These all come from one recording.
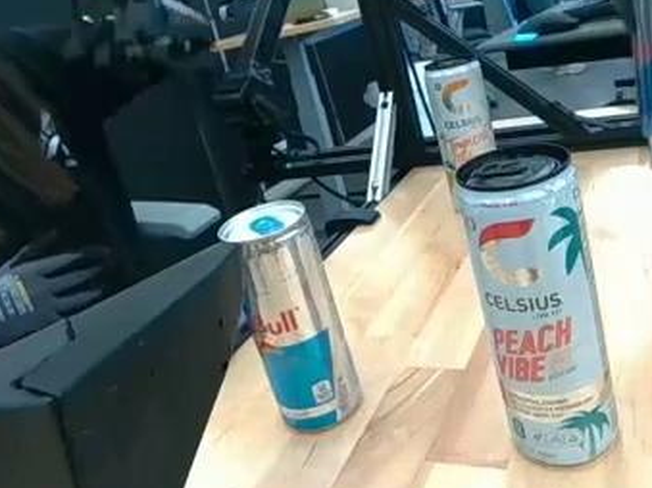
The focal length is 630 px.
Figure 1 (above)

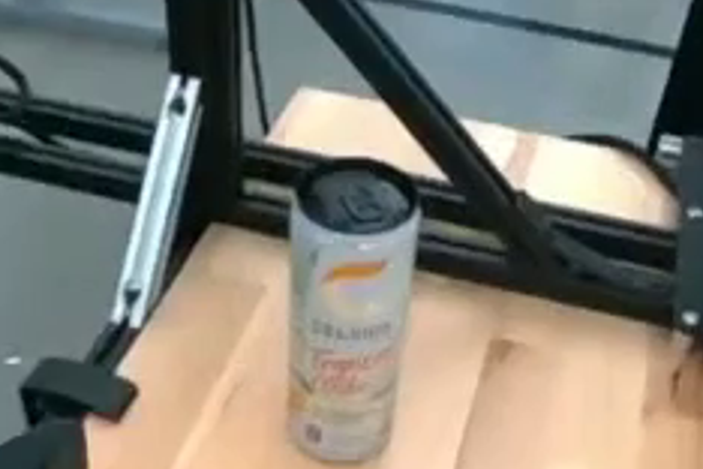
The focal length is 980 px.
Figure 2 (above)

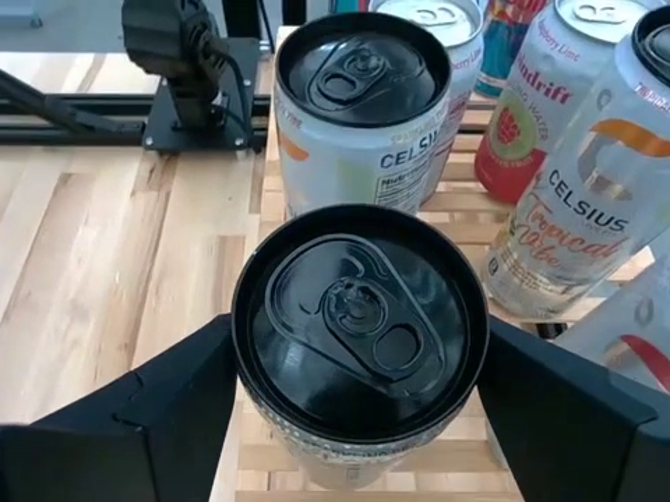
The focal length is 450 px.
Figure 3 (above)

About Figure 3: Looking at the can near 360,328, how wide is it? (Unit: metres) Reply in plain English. Side to side, the width of the can near 360,328 is about 0.054 m.
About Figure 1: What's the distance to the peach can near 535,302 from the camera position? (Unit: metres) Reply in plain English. The peach can near 535,302 has a depth from the camera of 0.283 m.
